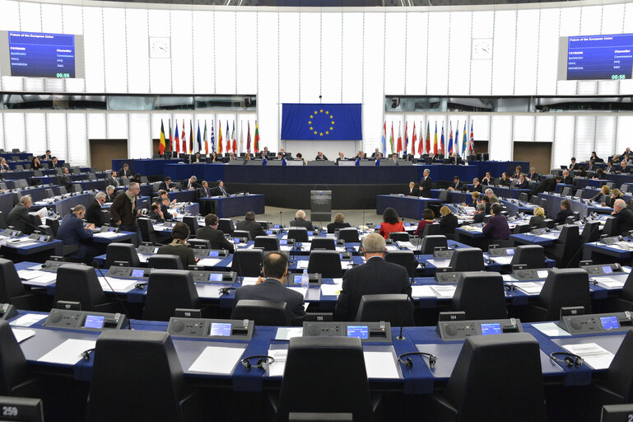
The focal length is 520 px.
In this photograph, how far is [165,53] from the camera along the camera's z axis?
81.8 feet

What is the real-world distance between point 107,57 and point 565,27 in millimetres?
21400

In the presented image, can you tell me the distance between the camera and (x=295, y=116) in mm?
25156

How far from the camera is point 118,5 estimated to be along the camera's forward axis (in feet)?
80.5

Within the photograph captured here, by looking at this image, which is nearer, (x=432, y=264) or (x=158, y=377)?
(x=158, y=377)

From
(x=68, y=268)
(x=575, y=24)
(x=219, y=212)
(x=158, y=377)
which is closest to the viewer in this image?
(x=158, y=377)

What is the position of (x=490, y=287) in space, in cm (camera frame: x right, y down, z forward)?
(149, 65, 446)

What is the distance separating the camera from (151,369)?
257cm

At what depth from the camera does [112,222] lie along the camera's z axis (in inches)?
422

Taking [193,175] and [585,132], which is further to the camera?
[585,132]

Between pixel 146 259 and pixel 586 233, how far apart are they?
7441 millimetres

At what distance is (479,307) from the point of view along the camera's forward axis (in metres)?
4.46

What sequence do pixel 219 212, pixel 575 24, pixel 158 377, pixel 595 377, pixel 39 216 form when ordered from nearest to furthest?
1. pixel 158 377
2. pixel 595 377
3. pixel 39 216
4. pixel 219 212
5. pixel 575 24

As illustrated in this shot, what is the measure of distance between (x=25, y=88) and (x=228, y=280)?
79.4 feet

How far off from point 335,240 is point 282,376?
16.2 feet

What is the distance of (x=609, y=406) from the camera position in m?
2.09

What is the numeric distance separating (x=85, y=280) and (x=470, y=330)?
3240 mm

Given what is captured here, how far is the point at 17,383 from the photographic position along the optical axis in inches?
118

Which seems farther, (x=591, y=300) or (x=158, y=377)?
(x=591, y=300)

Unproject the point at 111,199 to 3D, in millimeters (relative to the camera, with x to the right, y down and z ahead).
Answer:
(-5124, -278, 12953)

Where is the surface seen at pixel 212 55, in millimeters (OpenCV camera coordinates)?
(-5033, -7529, 25141)

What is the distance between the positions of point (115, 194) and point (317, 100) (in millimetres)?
13409

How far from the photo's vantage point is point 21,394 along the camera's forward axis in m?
3.01
